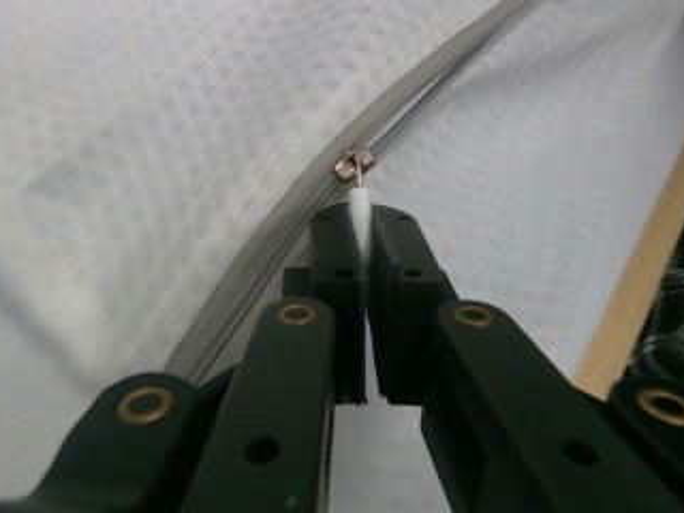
**What depth does the camera see the spot at pixel (511, 340) at? No need to be exact.**
~7 cm

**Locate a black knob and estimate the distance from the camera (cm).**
not visible

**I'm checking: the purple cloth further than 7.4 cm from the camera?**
purple cloth not found

**Give the pixel coordinates of the little brass zip slider.**
(351, 165)

